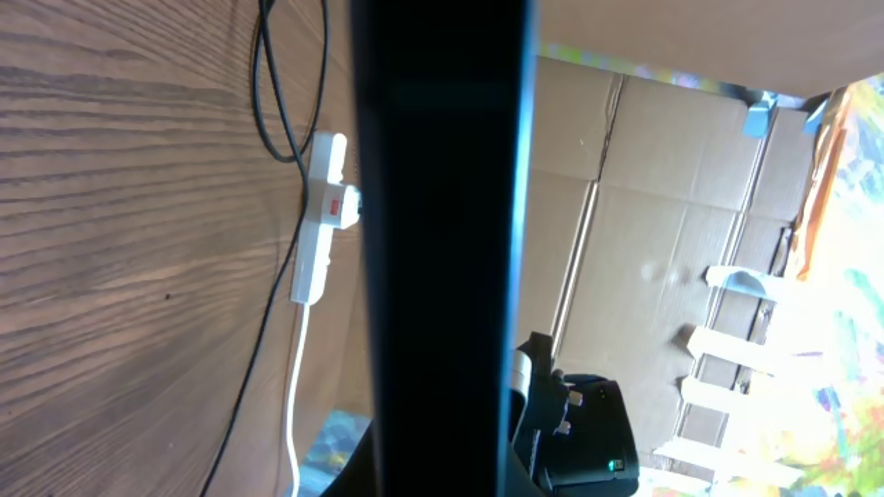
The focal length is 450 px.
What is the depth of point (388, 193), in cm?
5.0
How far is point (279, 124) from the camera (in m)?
0.406
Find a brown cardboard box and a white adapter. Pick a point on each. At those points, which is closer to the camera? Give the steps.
Brown cardboard box: pixel (700, 185), depth ≈ 89.1 cm
White adapter: pixel (336, 199), depth ≈ 49.8 cm
Comparison: 49.8 < 89.1
Closer to the camera: white adapter
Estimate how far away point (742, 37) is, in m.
0.634
